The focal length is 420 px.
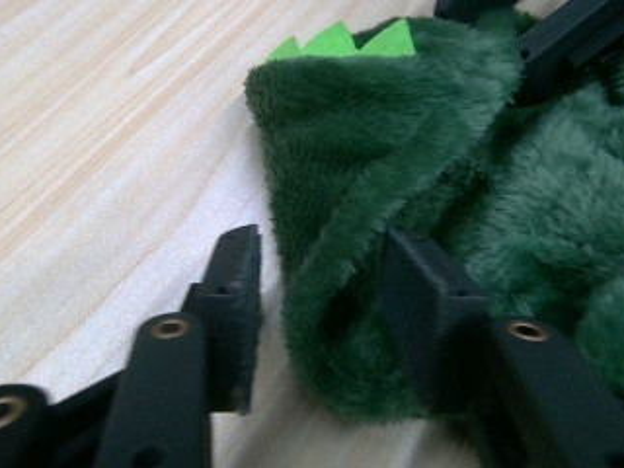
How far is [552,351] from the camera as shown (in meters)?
0.062

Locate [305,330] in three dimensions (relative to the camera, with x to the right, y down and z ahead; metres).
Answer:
(-0.001, 0.019, 0.083)

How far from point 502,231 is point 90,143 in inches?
5.15

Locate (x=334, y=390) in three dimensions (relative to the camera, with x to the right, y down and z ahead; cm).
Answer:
(0.4, 3.1, 8.5)

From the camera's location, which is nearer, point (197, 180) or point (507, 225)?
point (507, 225)

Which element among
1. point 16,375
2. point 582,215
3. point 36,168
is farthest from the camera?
point 36,168

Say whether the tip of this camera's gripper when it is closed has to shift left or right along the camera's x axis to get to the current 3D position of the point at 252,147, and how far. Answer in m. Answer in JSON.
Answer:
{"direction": "left", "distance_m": 0.023}

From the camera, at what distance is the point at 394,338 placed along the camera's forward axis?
0.085m

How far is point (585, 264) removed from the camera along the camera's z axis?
0.080 meters

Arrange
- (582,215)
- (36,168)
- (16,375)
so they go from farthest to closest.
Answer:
(36,168), (16,375), (582,215)

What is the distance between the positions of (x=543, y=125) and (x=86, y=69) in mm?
156

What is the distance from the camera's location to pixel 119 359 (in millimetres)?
111

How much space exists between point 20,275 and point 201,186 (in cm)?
6.0

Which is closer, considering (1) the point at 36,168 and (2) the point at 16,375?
(2) the point at 16,375

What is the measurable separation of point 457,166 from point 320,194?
0.030 meters

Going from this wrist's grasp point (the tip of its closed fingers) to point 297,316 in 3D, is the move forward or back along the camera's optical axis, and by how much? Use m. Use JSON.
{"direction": "back", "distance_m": 0.031}

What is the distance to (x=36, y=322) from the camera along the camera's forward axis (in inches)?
4.47

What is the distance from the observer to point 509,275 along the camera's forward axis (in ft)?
0.274

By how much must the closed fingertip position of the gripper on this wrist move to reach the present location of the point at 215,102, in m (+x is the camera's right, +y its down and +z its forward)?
(-0.038, -0.056, 0.040)

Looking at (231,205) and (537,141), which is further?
(231,205)

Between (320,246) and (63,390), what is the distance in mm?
80

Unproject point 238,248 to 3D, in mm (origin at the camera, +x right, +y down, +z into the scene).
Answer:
(-15, 3, 88)

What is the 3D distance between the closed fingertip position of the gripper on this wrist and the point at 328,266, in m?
0.030

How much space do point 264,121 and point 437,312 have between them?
63 millimetres

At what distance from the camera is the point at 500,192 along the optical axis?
0.299ft

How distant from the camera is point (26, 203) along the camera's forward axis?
13.0 cm

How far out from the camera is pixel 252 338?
80mm
